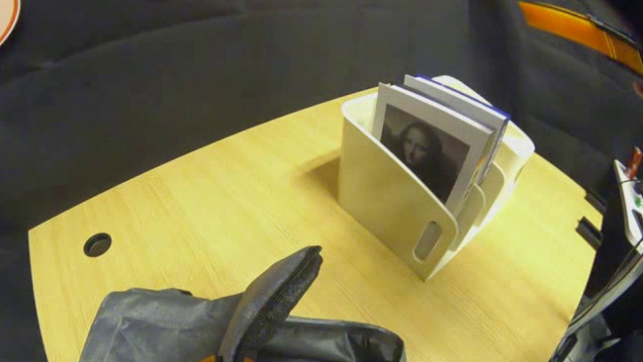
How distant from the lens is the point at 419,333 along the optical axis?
1.257 ft

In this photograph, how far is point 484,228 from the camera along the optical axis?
55.8cm

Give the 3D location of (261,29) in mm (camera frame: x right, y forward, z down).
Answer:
(-94, 582, -360)

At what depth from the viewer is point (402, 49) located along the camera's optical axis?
87.3cm

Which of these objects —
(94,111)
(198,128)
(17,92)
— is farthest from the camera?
(198,128)

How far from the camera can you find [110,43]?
0.39 m

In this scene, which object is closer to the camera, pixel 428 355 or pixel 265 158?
pixel 428 355

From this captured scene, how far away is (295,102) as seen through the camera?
79.0 centimetres

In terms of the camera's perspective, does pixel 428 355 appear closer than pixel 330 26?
Yes

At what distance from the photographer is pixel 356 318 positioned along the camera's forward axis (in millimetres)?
391

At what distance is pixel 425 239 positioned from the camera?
1.379 ft

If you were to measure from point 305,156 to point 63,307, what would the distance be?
22.25 inches

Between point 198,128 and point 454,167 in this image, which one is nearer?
point 454,167

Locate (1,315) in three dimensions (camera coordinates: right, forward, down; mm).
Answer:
(-686, 362, 317)

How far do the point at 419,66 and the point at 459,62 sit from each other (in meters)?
0.21

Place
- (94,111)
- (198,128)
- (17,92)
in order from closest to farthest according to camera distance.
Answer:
(17,92)
(94,111)
(198,128)

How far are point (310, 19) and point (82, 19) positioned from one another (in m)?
0.46

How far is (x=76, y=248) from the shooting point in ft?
1.39

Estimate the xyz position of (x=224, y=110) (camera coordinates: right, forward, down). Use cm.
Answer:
(-20.0, 65.1, -17.9)

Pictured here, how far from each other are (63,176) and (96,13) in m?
0.36

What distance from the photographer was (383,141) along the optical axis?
46.7cm

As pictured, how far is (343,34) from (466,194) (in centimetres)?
51.8

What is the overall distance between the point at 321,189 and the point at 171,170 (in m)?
0.31
